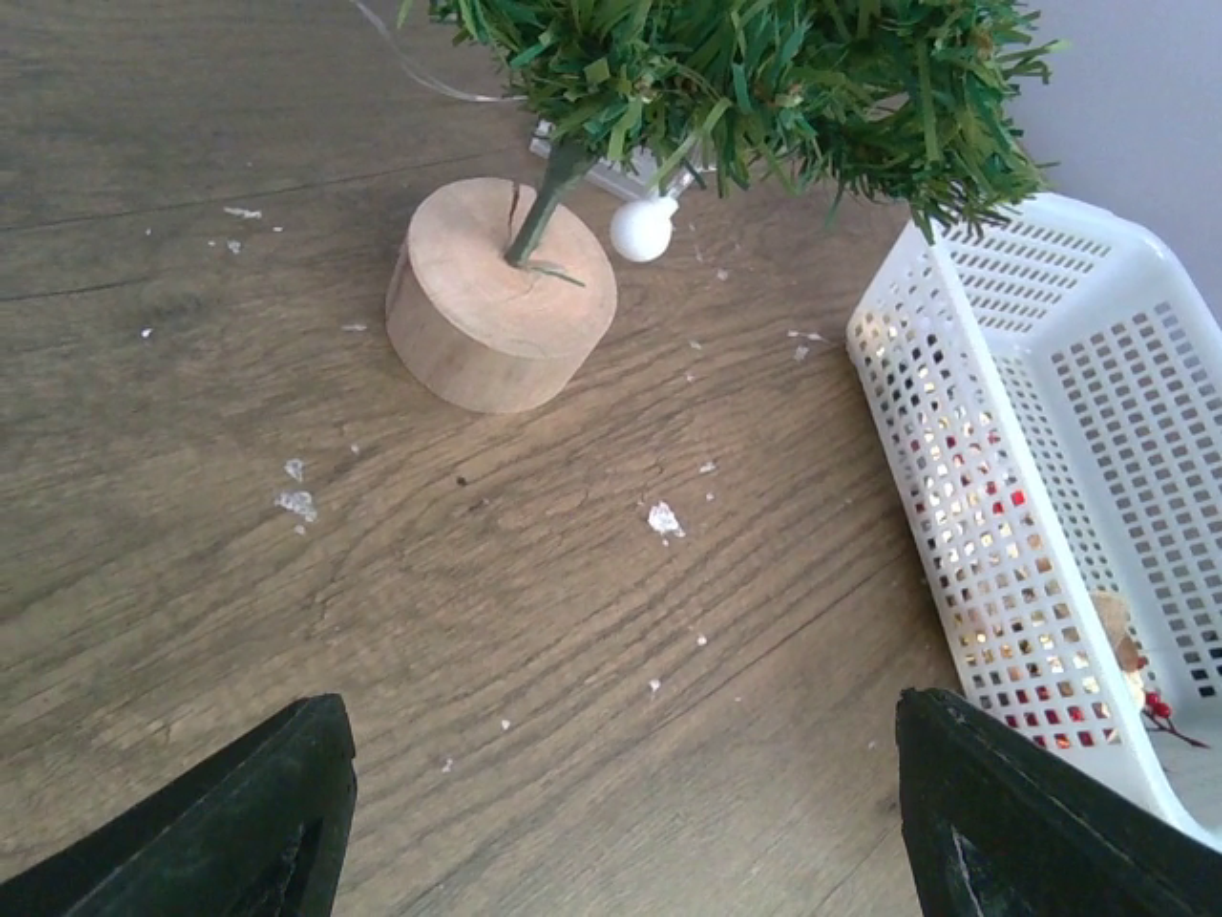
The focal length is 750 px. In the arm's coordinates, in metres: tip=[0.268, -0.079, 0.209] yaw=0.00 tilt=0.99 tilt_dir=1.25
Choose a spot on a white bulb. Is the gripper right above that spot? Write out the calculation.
White bulb: pixel (642, 228)
Where the gripper would land: (380, 812)
Offset right in the picture ≈ 0.021 m
Offset up in the picture ≈ 0.126 m
Picture right, in the arm's axes = (cos(yaw), sin(yaw)) = (cos(0.00), sin(0.00)) = (1.000, 0.000)
Picture up, in the arm's axes = (-sin(yaw), cos(yaw)) = (0.000, 1.000)
Move = offset right × picture right + offset up × picture up = 0.021 × (1.000, 0.000) + 0.126 × (0.000, 1.000) = (0.021, 0.126) m
Goal = tip + move = (0.268, -0.079) + (0.021, 0.126) = (0.289, 0.047) m
Distance to move = √(0.021² + 0.126²) = 0.128 m
Lined up (within 0.02 m)? 0.128 ≥ 0.02, so no
